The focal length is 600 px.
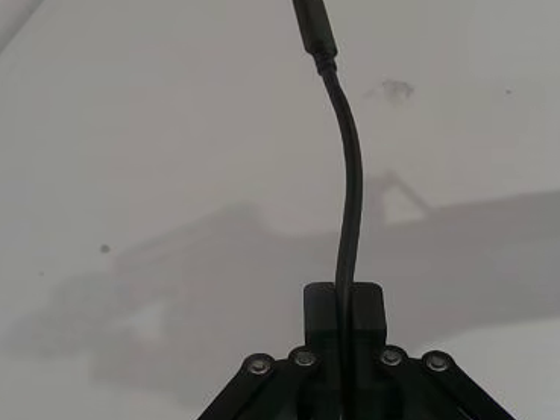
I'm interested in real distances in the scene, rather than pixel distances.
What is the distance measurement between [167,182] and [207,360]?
11.6 centimetres

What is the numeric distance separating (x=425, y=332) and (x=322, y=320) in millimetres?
119

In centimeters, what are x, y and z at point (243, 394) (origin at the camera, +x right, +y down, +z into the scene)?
(-0.9, 4.3, 13.8)

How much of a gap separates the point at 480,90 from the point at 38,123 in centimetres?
27.9

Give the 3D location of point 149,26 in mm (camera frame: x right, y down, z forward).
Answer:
(-93, -130, 445)

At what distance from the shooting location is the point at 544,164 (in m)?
0.30

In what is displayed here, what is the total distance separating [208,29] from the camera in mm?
430

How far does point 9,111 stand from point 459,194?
300 mm

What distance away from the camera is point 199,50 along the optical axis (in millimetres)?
417

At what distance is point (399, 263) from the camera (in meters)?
0.28

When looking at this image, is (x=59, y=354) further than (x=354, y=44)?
No

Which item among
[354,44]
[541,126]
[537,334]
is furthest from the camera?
[354,44]

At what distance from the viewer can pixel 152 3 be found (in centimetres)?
46.2

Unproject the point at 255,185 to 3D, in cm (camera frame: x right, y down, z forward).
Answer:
(-1.3, -1.3, 33.3)

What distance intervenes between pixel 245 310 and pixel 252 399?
148mm

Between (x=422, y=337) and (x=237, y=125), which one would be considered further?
(x=237, y=125)

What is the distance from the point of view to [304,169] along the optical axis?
333 millimetres

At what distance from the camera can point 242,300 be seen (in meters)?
0.29

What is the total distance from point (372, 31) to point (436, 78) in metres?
0.06

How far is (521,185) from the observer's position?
0.30 m

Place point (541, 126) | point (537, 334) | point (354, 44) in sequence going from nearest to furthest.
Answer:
point (537, 334) < point (541, 126) < point (354, 44)

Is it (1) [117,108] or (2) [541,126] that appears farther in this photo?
(1) [117,108]

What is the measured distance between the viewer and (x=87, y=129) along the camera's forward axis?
0.39 meters
